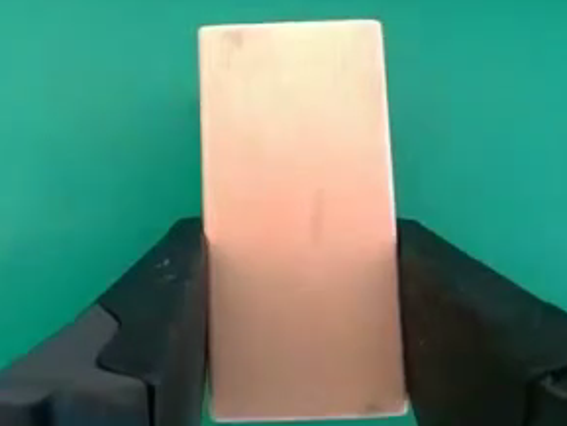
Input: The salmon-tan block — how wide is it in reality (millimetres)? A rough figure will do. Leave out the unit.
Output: 28
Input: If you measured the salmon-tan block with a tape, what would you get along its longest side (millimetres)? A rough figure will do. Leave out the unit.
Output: 59
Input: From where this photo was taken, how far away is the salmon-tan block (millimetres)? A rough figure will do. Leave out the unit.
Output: 97
